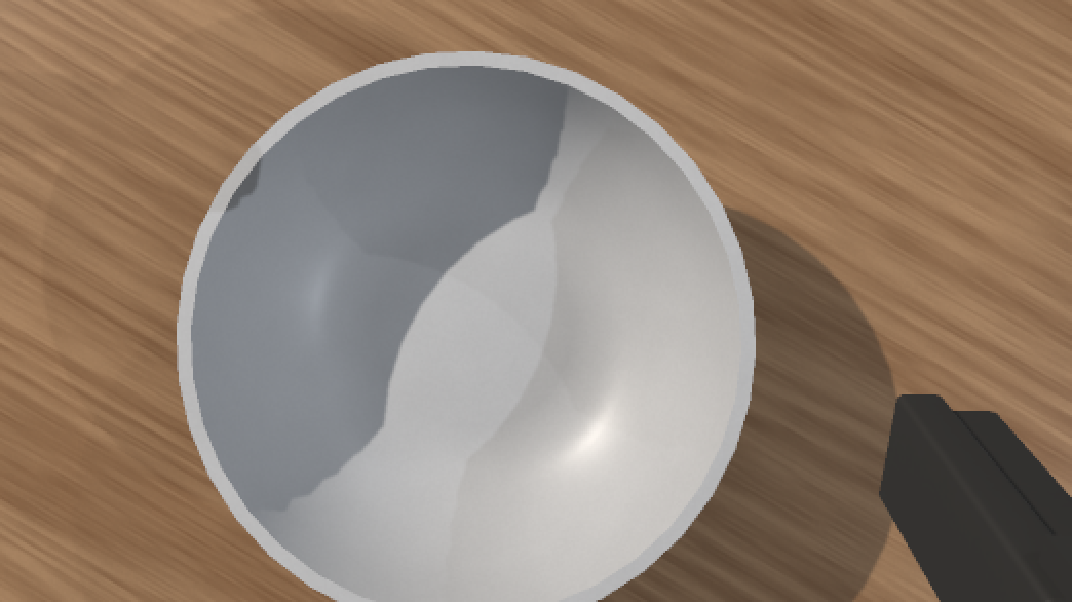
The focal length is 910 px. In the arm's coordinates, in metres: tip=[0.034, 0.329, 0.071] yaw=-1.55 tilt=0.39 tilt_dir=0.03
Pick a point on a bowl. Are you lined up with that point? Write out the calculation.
Bowl: at (465, 342)
Where the gripper would land: (479, 345)
Gap right in the image ≈ -0.003 m
Gap up in the image ≈ 0.001 m
Image right, in the arm's axes = (cos(yaw), sin(yaw)) = (cos(-1.55), sin(-1.55)) = (0.021, -1.000)
Image up, in the arm's axes = (-sin(yaw), cos(yaw)) = (1.000, 0.021)
Move = gap right × image right + gap up × image up = -0.003 × (0.021, -1.000) + 0.001 × (1.000, 0.021) = (0.001, 0.003) m
Goal = tip + move = (0.034, 0.329) + (0.001, 0.003) = (0.035, 0.332) m
Length of the move = √(0.001² + 0.003²) = 0.003 m
Lined up (within 0.02 m)? 0.003 < 0.02, so yes
